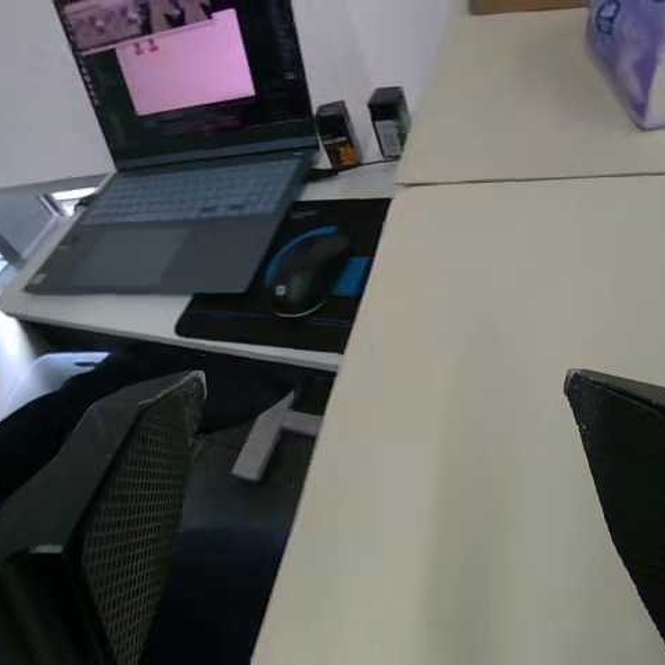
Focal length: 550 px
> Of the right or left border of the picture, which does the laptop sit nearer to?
left
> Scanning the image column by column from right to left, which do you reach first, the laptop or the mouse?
the mouse
